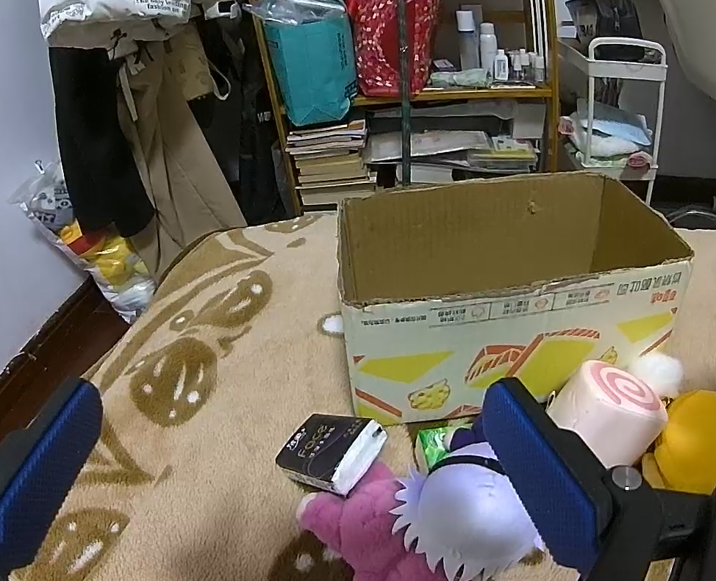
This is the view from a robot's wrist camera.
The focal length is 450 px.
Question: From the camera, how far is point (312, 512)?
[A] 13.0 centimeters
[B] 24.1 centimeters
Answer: B

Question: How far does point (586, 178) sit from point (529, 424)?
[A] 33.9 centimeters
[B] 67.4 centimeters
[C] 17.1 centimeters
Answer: A

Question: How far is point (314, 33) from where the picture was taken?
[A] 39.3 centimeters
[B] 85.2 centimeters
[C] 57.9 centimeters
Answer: B

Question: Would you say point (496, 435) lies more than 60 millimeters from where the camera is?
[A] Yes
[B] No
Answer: A

